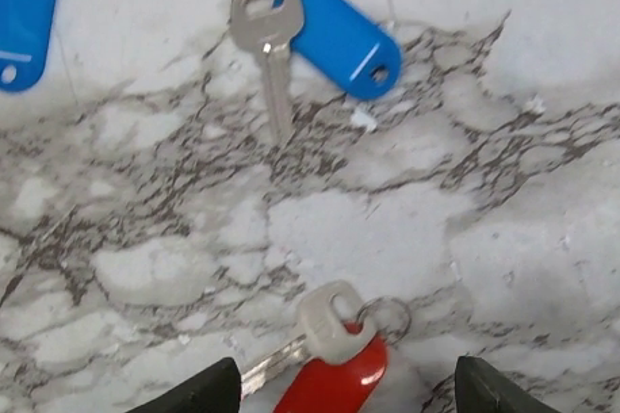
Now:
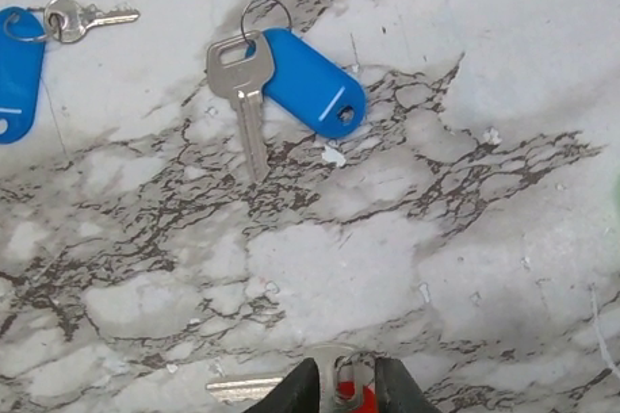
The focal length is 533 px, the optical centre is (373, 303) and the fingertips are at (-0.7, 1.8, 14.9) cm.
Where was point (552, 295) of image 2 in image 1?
[592, 279]
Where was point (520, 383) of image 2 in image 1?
[553, 371]
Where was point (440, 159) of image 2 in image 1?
[479, 127]
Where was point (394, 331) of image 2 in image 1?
[421, 309]
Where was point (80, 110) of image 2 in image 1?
[94, 59]
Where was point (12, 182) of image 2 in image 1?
[21, 134]
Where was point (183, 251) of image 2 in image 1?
[199, 215]
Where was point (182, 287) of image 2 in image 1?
[197, 254]
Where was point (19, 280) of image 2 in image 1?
[26, 240]
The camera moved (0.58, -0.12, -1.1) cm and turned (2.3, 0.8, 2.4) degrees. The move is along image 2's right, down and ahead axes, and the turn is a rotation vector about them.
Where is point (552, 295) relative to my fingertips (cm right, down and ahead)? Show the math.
Match in image 1: (592, 279)
Lens distortion: small
With the camera's turn undone = (592, 279) rotated by (-2.3, -0.8, -2.4) degrees = (582, 292)
Disparity in x = 582 - 552 = 30 px
Pixels from centre = 582 - 373 = 209 px
Depth = (focal length × move right - pixels from centre × move ahead) / disparity = (533 × 0.58 - 209 × (-1.1)) / 30 = (309.14 - (-229.9)) / 30 = 539.04 / 30 = 18.0 cm
Right of the camera = (x - centre x) × depth / focal length = (552 - 373) × 18.0 / 533 = 6.0 cm
Down from the camera = (y - centre y) × depth / focal length = (295 - 303) × 18.0 / 533 = -0.3 cm
Offset = (right, down, depth) - fingertips = (6.0, -0.3, 18.0) - (-0.7, 1.8, 14.9) = (6.7, -2.1, 3.1) cm
Between the fingers? no
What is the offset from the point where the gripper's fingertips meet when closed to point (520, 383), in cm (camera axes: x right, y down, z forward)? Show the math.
Match in image 1: (553, 371)
Lens distortion: small
With the camera's turn undone = (553, 371) rotated by (-2.3, -0.8, -2.4) degrees = (549, 385)
Disparity in x = 549 - 520 = 29 px
Pixels from centre = 549 - 373 = 176 px
Depth = (focal length × move right - pixels from centre × move ahead) / disparity = (533 × 0.58 - 176 × (-1.1)) / 29 = (309.14 - (-193.6)) / 29 = 502.74 / 29 = 17.3 cm
Right of the camera = (x - centre x) × depth / focal length = (520 - 373) × 17.3 / 533 = 4.8 cm
Down from the camera = (y - centre y) × depth / focal length = (383 - 303) × 17.3 / 533 = 2.6 cm
Offset = (right, down, depth) - fingertips = (4.8, 2.6, 17.3) - (-0.7, 1.8, 14.9) = (5.5, 0.8, 2.4) cm
Between the fingers? no
